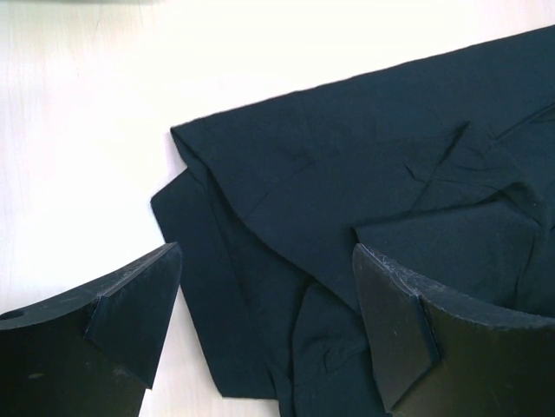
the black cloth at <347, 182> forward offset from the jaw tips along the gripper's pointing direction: 10.8 centimeters
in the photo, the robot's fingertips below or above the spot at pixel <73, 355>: above
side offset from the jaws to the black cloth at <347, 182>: right by 6.0 centimeters
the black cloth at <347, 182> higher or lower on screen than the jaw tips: higher
